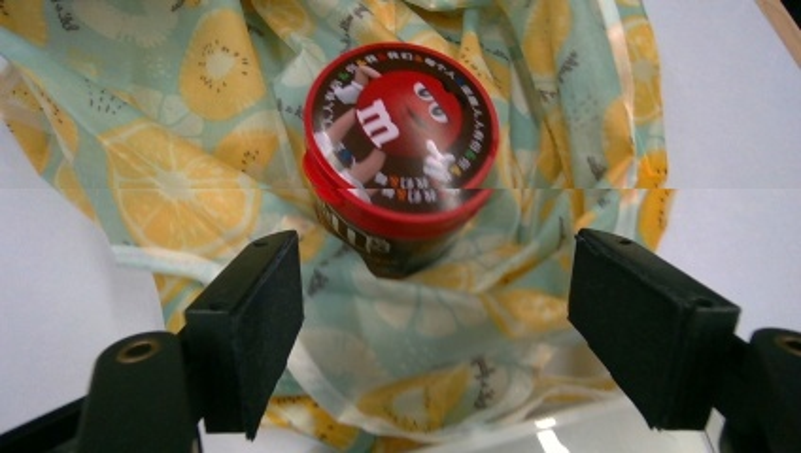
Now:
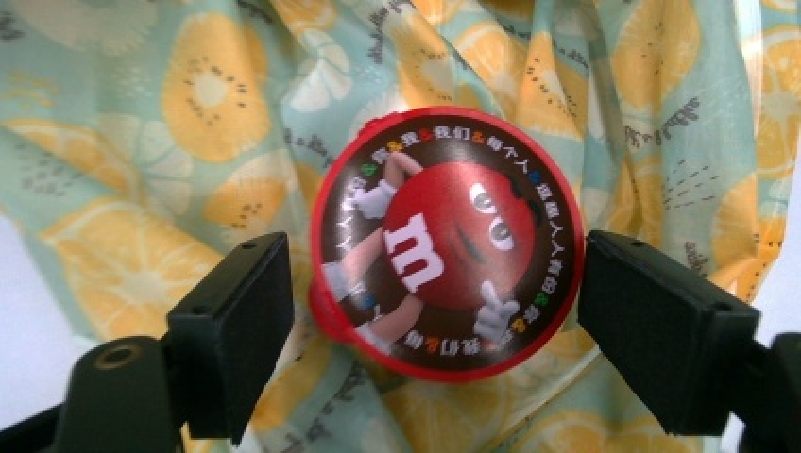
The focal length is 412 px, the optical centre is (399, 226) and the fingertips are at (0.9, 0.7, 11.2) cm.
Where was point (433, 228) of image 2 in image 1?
[390, 108]
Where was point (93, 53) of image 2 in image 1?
[129, 44]
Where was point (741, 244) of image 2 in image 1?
[623, 148]
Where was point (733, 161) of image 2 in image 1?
[605, 89]
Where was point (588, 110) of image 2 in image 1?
[513, 90]
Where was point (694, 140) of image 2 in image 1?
[578, 79]
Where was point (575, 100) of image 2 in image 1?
[500, 79]
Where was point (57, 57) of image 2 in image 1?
[103, 44]
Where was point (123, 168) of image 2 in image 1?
[152, 117]
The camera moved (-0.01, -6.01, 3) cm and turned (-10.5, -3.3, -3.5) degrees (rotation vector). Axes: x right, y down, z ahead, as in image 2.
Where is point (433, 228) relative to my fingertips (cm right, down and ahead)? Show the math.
Match in image 1: (390, 108)
Lens distortion: small
Without the rotation = (390, 108) rotated by (10.5, 3.3, 3.5) degrees = (424, 21)
Shift in y = 21 - 228 = -207 px
Pixels from centre = 21 - 226 = -205 px
Depth = (focal length * move down - pixels from centre * move ahead) / shift = (412 * (-6.01) - (-205) * 3) / (-207) = (-2476.12 - (-615)) / (-207) = -1861.12 / (-207) = 9.0 cm
Right of the camera = (x - centre x) * depth / focal length = (433 - 399) * 9.0 / 412 = 0.7 cm
Down from the camera = (y - centre y) * depth / focal length = (228 - 226) * 9.0 / 412 = 0.0 cm
From the fingertips = (right, down, depth) - fingertips = (0.7, 0.0, 9.0) - (0.9, 0.7, 11.2) = (-0.2, -0.7, -2.2) cm
Would the fingertips close on that exact spot? maybe
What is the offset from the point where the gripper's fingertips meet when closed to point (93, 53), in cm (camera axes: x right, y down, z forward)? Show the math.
Match in image 1: (129, 44)
Lens distortion: small
Without the rotation = (129, 44) rotated by (10.5, 3.3, 3.5) degrees = (150, -64)
Shift in y = -64 - 53 = -117 px
Pixels from centre = -64 - 226 = -290 px
Depth = (focal length * move down - pixels from centre * move ahead) / shift = (412 * (-6.01) - (-290) * 3) / (-117) = (-2476.12 - (-870)) / (-117) = -1606.12 / (-117) = 13.7 cm
Right of the camera = (x - centre x) * depth / focal length = (93 - 399) * 13.7 / 412 = -10.2 cm
Down from the camera = (y - centre y) * depth / focal length = (53 - 226) * 13.7 / 412 = -5.8 cm
From the fingertips = (right, down, depth) - fingertips = (-10.2, -5.8, 13.7) - (0.9, 0.7, 11.2) = (-11.1, -6.5, 2.5) cm
Would the fingertips close on that exact spot? no
